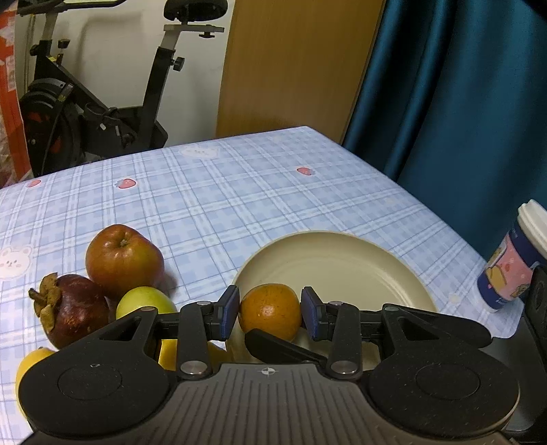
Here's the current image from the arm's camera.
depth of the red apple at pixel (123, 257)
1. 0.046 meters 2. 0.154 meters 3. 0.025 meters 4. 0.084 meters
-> 2.
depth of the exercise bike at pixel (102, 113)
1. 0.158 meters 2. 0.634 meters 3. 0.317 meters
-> 2.
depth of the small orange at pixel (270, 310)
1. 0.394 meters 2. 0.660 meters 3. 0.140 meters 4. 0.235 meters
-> 3.
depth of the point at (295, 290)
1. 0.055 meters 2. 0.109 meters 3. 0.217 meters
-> 3.
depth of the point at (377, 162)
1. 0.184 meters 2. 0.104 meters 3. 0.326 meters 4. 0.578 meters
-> 4.
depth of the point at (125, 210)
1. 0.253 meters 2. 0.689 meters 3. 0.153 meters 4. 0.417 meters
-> 1.
